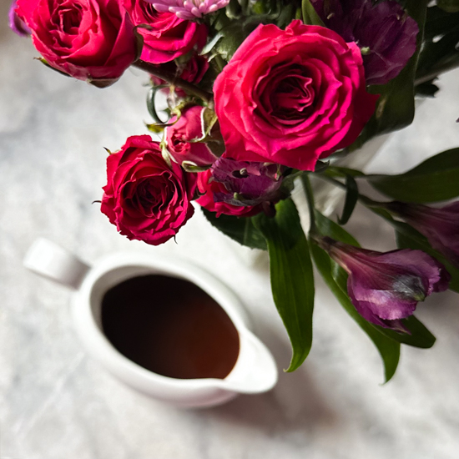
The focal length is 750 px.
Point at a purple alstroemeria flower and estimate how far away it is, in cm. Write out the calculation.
Location: (386, 280)
Edge pixels: (320, 245), (445, 289)
Apparent size = sqrt((445 - 320)**2 + (289 - 245)**2) = 133 px
Actual size ~ 5.9 cm
Distance = focal length * actual size / apparent size = 750 * 5.9 / 133 = 33.3 cm
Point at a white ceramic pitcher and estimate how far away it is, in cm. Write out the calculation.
Location: (124, 369)
Edge pixels: (29, 251), (269, 389)
Apparent size = sqrt((269 - 29)**2 + (389 - 251)**2) = 277 px
Actual size ~ 16.0 cm
Distance = focal length * actual size / apparent size = 750 * 16.0 / 277 = 43.3 cm
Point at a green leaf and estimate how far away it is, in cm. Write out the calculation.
Location: (290, 275)
Edge pixels: (280, 202), (302, 362)
Apparent size = sqrt((302 - 280)**2 + (362 - 202)**2) = 162 px
Actual size ~ 8.5 cm
Distance = focal length * actual size / apparent size = 750 * 8.5 / 162 = 39.4 cm
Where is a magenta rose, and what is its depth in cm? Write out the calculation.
Location: (292, 95)
Edge pixels: (220, 122), (362, 72)
Apparent size = sqrt((362 - 220)**2 + (122 - 72)**2) = 151 px
Actual size ~ 5.5 cm
Distance = focal length * actual size / apparent size = 750 * 5.5 / 151 = 27.3 cm
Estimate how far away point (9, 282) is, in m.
0.516
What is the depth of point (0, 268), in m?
0.520
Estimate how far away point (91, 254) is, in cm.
52.1
